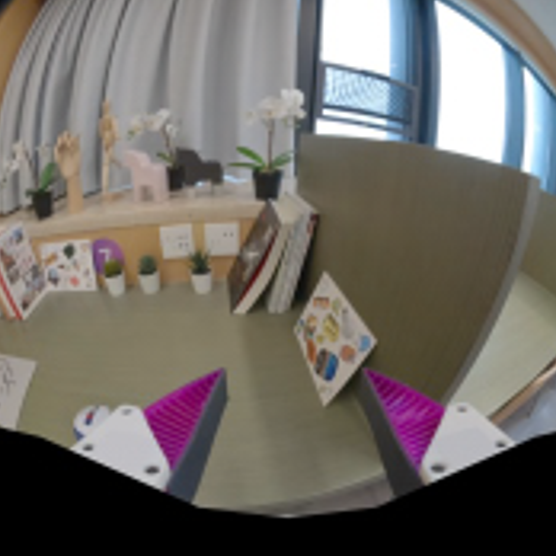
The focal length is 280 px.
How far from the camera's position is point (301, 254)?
0.589 m

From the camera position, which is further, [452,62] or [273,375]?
[452,62]

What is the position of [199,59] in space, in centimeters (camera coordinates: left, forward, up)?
(28.9, 73.1, 76.8)

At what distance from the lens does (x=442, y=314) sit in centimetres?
23.5

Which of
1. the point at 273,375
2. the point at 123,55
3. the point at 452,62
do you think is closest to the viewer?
the point at 273,375

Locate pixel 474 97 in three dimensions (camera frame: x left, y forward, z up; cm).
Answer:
(-108.8, 99.5, 99.1)

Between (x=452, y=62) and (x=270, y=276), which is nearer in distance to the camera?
(x=270, y=276)

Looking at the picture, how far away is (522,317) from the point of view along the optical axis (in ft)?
1.999

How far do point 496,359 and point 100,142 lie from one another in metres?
1.430

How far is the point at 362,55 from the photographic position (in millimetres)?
971

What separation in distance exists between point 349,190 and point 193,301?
0.460m

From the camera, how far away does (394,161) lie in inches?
11.16

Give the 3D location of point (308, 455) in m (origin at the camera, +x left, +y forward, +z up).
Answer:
(-0.041, 0.345, -0.259)

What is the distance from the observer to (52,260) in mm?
626

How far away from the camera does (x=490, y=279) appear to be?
0.174 m

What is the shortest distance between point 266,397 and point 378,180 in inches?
14.77

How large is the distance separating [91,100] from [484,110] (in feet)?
6.235

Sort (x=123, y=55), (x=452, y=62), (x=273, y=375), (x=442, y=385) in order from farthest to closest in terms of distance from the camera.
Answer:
(x=452, y=62)
(x=123, y=55)
(x=273, y=375)
(x=442, y=385)

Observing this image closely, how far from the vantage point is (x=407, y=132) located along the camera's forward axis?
3.913ft

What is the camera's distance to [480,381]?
435 mm

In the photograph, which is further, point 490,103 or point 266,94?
point 490,103

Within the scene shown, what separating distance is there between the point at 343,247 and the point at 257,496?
404mm

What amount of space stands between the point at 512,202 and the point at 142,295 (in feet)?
2.502
